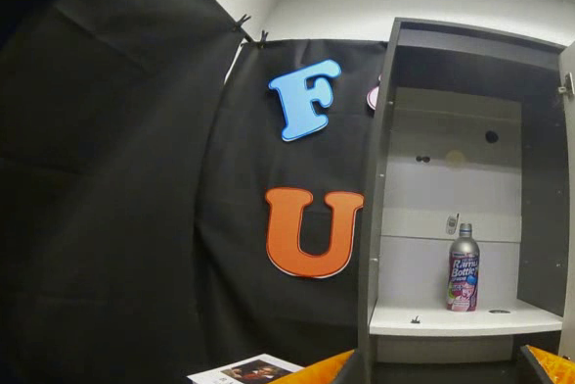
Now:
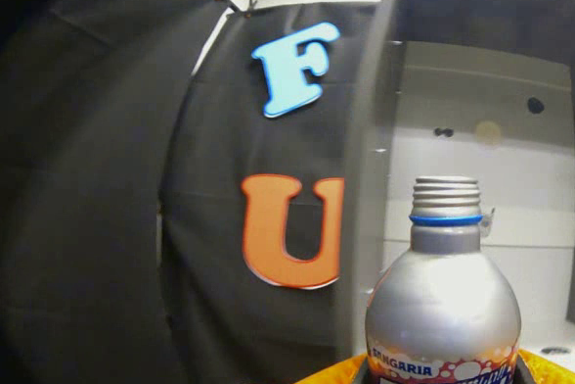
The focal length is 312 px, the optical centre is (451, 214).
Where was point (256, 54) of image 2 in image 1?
[272, 85]
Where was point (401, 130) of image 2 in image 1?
[392, 157]
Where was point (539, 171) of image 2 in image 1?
[493, 187]
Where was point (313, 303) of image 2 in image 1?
[322, 289]
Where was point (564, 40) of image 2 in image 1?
[513, 87]
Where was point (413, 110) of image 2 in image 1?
[400, 142]
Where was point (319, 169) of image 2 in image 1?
[328, 184]
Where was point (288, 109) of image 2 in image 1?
[301, 135]
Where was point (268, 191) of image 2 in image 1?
[286, 200]
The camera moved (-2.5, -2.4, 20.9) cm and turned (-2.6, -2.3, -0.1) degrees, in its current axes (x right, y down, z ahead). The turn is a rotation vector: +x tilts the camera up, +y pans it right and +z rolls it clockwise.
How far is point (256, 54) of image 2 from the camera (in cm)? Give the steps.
Same point in image 1: (272, 85)
Lens distortion: too large to triangulate
Depth ≈ 66.3 cm
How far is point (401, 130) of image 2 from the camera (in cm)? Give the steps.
Same point in image 1: (392, 157)
Lens distortion: too large to triangulate
Depth ≈ 52.8 cm
